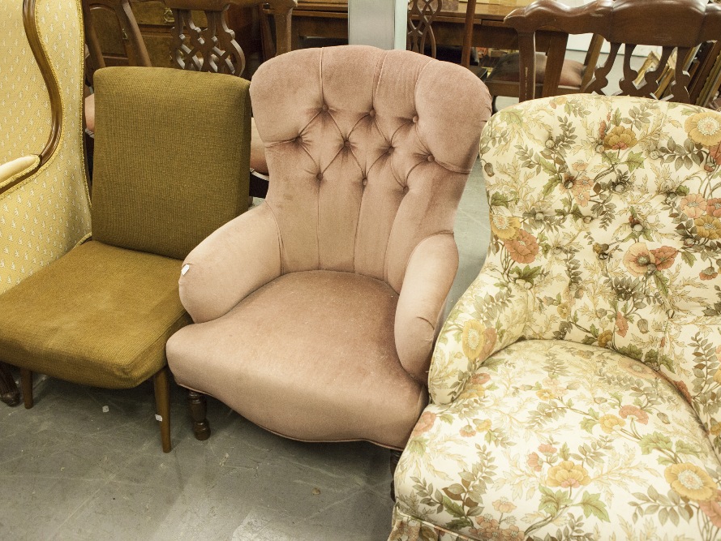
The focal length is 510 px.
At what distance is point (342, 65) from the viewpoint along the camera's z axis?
54.9 inches

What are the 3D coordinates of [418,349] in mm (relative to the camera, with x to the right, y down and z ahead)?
(129, 173, 1129)

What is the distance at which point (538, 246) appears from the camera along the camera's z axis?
1.23m

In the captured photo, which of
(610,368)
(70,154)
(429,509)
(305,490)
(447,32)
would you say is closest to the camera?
(429,509)

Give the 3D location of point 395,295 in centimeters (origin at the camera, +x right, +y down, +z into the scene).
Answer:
(10, 7, 149)

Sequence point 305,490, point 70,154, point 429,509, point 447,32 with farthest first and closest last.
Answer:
point 447,32 → point 70,154 → point 305,490 → point 429,509

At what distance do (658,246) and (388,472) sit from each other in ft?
3.00

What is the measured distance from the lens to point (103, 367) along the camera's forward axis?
128 centimetres

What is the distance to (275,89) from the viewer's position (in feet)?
4.65

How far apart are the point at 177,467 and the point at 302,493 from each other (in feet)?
1.21

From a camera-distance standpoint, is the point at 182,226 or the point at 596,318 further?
the point at 182,226

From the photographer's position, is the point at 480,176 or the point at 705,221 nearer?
the point at 705,221

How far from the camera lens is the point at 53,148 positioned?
1.70 m

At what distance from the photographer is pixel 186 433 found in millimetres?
1564

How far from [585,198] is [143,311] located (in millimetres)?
1170

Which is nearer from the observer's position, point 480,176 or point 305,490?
point 305,490

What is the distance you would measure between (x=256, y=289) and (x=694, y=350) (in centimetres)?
110

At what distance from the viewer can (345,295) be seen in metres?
1.47

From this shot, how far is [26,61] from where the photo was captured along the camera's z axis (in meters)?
1.71

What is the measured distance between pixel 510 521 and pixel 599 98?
35.7 inches

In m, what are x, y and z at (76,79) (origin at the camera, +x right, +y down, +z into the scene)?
(-0.94, -0.64, 1.72)

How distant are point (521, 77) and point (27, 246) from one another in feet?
5.12

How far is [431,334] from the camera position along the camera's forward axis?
44.5 inches
